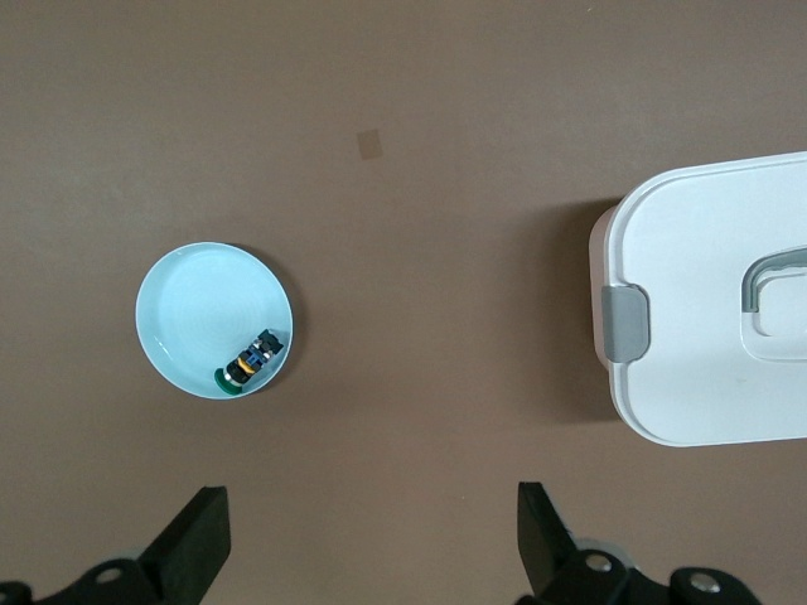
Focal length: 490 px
For the blue plate @ (208,296), is its width over 400 millimetres? Yes or no?

No.

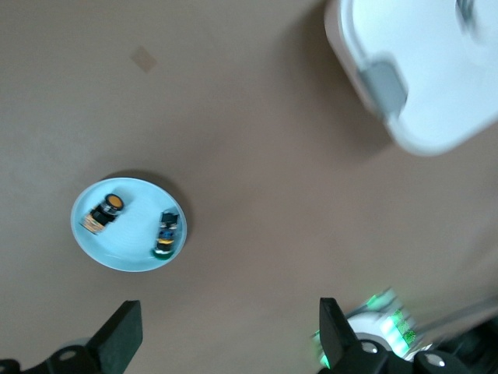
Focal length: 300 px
For the pale blue round plate @ (123,247), is its width over 100 millimetres? Yes or no?

Yes.

